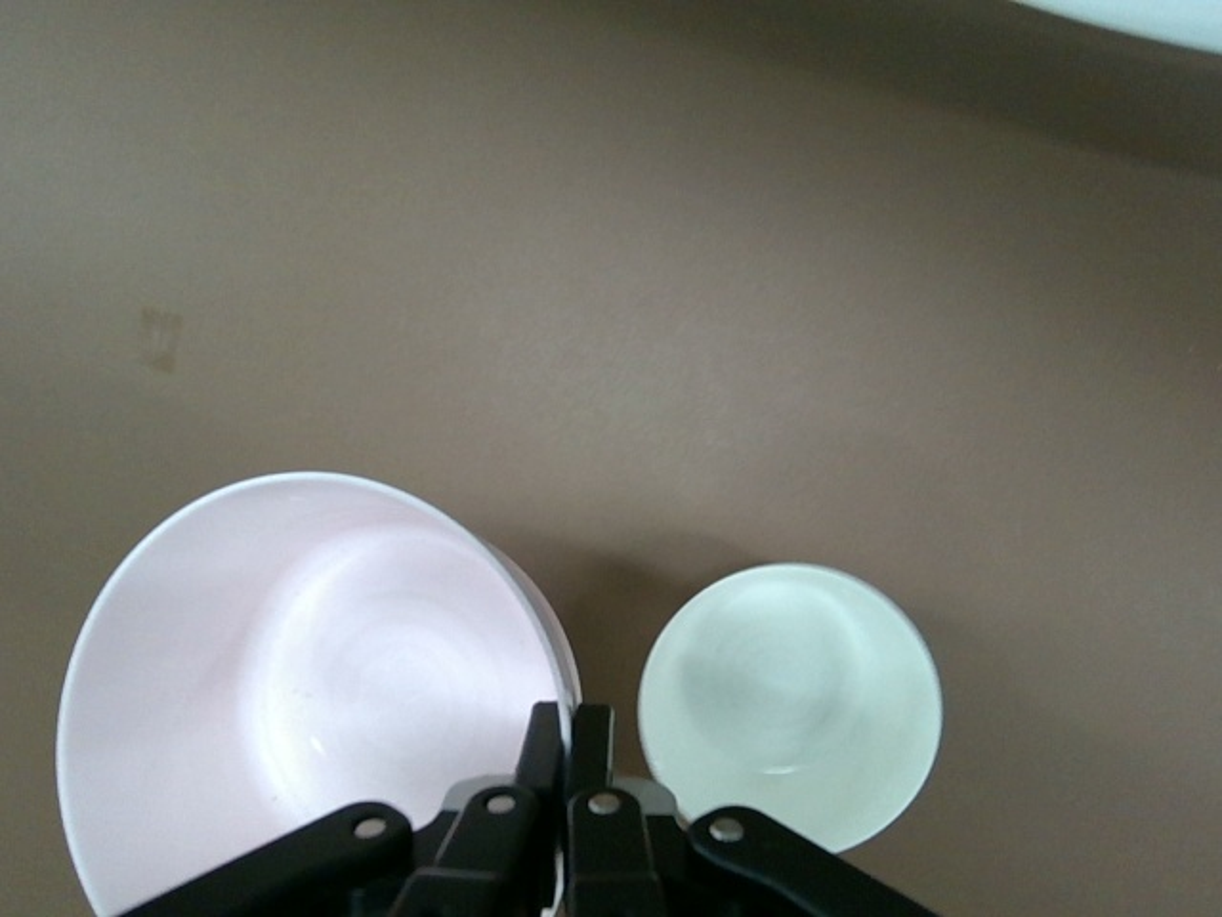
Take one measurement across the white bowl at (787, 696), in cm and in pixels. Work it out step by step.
True size ~ 12.5 cm
Edges: (646, 664), (940, 738)
Size in pixels = sqrt((940 - 646)**2 + (738 - 664)**2) = 303 px
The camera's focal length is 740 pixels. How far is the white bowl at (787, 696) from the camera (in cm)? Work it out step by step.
Depth = focal length * true size / size in pixels = 740 * 12.5 / 303 = 30.5 cm
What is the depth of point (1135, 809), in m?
0.324
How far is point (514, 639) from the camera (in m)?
0.202
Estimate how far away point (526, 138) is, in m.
0.346
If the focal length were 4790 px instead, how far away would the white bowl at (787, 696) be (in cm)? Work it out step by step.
Depth = focal length * true size / size in pixels = 4790 * 12.5 / 303 = 197.6 cm
